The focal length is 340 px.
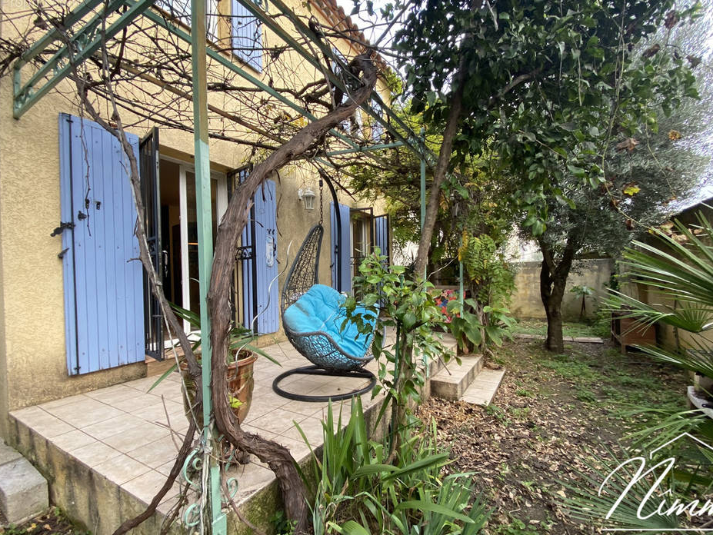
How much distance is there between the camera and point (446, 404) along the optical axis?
3.32 m

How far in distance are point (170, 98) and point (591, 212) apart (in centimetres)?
515

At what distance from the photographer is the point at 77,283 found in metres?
2.53

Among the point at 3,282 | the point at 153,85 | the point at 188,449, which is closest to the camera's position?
the point at 188,449

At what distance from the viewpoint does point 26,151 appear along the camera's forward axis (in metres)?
2.37

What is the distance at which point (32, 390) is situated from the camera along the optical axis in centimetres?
231

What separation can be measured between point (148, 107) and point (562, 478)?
14.5 ft

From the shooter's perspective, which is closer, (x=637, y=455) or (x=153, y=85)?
(x=637, y=455)

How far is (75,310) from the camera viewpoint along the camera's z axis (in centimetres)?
251

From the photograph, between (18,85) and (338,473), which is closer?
(338,473)

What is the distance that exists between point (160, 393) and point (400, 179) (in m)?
3.66

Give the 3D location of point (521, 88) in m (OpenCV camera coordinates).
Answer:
(1.06, -1.14, 2.26)

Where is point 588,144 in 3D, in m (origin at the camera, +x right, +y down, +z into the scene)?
(1.39, -0.73, 2.10)

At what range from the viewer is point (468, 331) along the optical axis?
179 cm

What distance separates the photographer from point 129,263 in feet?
9.32

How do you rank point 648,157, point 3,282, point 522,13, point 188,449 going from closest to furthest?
point 188,449 → point 522,13 → point 3,282 → point 648,157

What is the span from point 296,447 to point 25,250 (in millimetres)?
2263

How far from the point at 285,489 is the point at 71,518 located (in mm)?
1289

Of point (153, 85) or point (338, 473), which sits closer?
point (338, 473)

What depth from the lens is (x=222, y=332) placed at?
1.24 metres

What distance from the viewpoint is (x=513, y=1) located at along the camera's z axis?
1.88m

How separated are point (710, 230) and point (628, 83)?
4.24ft

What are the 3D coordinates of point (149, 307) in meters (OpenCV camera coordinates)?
(-1.80, 0.35, 2.98)
